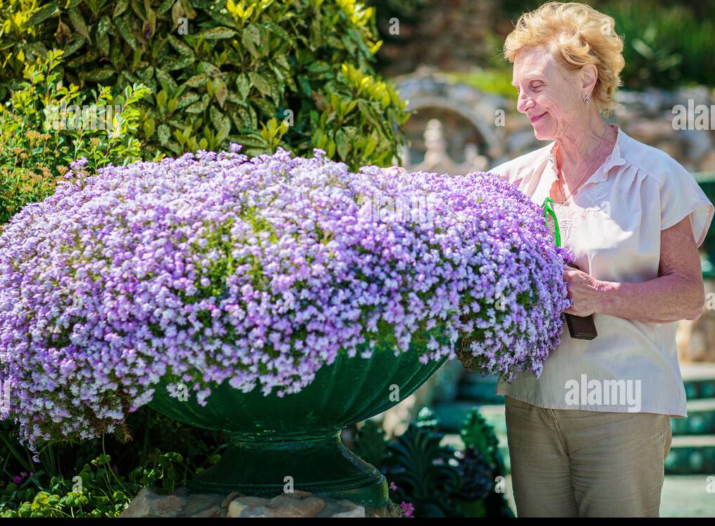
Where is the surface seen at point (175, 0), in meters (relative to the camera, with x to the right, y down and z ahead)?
(-0.61, -0.88, 3.06)

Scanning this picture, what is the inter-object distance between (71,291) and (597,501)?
144 cm

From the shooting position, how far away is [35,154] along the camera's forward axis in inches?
113

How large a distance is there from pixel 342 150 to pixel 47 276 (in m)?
1.35

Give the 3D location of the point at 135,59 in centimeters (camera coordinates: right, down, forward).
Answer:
(-74, -68, 308)

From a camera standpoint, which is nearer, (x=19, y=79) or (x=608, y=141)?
(x=608, y=141)

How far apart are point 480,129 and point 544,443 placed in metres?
9.40

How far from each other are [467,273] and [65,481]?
1.60m

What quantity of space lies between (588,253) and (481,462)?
1.47m

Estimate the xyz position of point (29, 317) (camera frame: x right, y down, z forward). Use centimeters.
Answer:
(-73, 12, 207)

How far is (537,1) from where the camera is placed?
50.7ft

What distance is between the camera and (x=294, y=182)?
2.11 meters

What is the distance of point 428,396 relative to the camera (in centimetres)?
723

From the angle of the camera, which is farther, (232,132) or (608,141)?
(232,132)

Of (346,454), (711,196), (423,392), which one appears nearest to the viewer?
(346,454)

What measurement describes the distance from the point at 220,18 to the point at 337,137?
1.83 ft

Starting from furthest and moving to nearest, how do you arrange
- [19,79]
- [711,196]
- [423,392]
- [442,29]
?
[442,29]
[711,196]
[423,392]
[19,79]

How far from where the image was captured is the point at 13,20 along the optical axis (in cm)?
303

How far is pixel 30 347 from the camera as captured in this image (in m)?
2.02

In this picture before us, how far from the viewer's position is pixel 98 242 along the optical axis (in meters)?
2.07

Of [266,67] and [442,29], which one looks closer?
[266,67]

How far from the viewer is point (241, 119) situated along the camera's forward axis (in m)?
3.14

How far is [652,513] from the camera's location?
8.01ft
